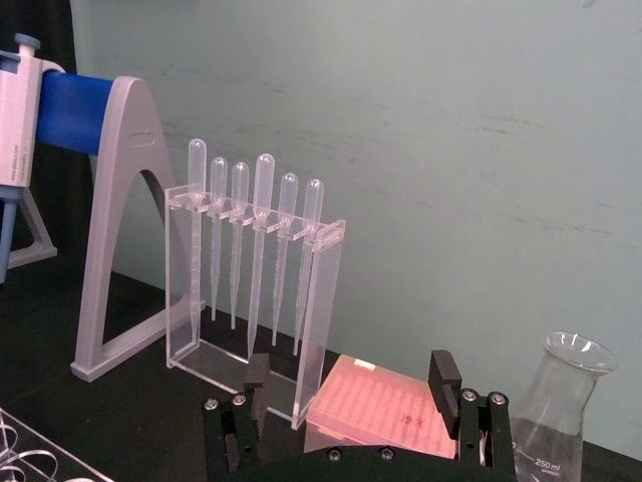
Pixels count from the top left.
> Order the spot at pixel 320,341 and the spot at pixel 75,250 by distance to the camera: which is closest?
spot at pixel 320,341
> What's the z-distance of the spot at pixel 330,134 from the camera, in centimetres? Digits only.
68.6
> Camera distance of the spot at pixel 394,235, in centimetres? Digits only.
69.6
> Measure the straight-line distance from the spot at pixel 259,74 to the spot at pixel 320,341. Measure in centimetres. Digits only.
53.5
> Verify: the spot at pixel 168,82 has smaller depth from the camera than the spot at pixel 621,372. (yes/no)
no
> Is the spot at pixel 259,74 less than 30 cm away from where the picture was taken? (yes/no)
no
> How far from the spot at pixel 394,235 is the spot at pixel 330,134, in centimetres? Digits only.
20.9
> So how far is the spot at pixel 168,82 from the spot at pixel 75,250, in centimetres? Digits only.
43.7
